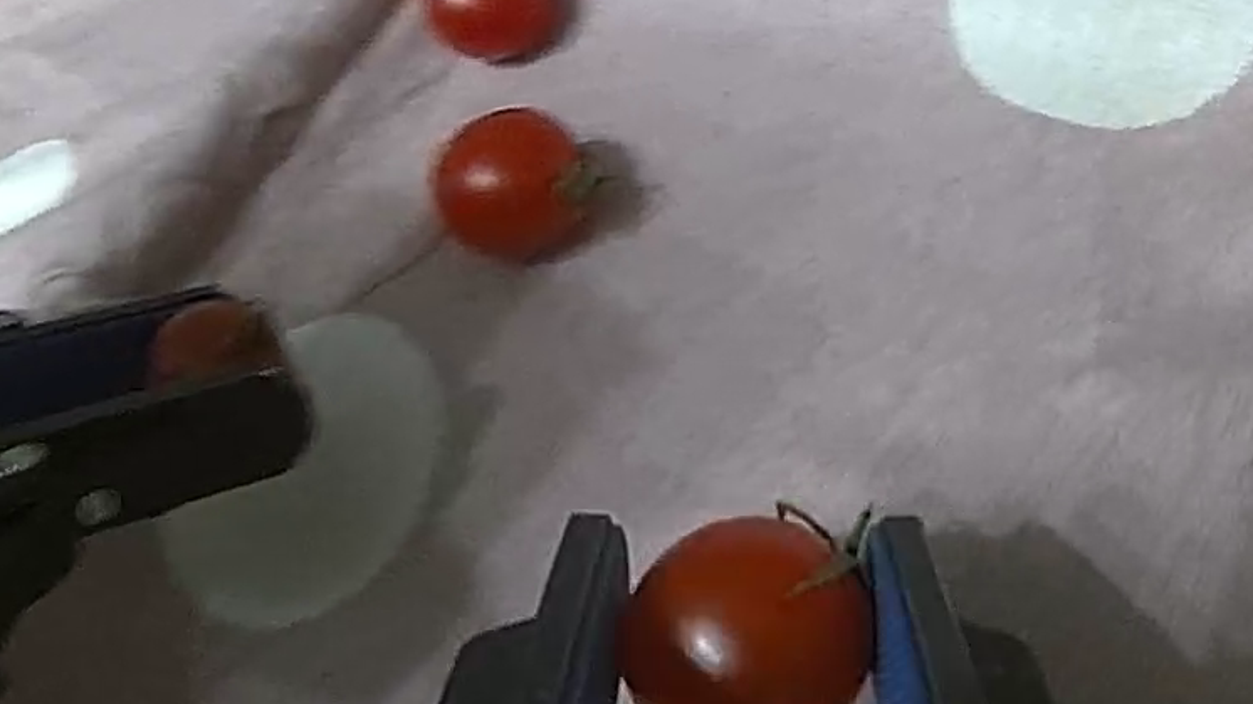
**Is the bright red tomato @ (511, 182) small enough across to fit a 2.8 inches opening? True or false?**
True

